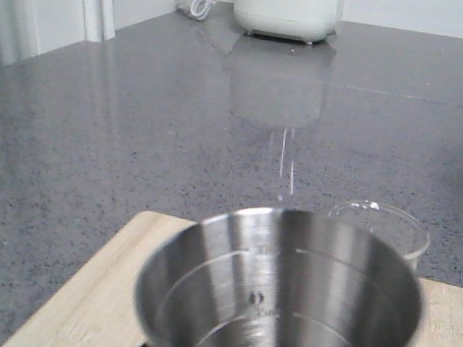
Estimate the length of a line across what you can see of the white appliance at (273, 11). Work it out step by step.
True size ~ 20.7 cm
Endpoints: (234, 11), (341, 11)
Size in pixels = 341 - 234 = 107 px
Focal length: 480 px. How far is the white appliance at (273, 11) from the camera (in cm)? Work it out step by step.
Distance = focal length * true size / size in pixels = 480 * 20.7 / 107 = 92.9 cm
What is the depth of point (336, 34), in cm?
107.5
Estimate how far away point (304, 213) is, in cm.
9.9
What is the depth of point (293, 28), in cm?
91.8
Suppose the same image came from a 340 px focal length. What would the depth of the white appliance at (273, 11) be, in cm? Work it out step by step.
Distance = focal length * true size / size in pixels = 340 * 20.7 / 107 = 65.8 cm
